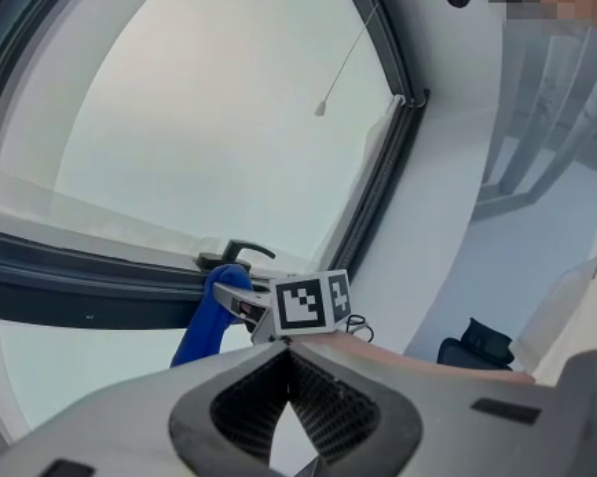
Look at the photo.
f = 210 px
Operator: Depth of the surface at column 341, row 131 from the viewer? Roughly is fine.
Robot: Around 511 mm
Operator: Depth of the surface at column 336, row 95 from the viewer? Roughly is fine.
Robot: Around 444 mm
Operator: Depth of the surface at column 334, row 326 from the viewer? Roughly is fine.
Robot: Around 206 mm
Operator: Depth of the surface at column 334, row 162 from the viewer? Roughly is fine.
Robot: Around 539 mm
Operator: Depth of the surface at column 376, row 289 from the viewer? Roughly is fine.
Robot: Around 634 mm
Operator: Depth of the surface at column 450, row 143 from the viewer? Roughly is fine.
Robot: Around 589 mm
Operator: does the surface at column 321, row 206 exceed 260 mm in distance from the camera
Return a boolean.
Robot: True
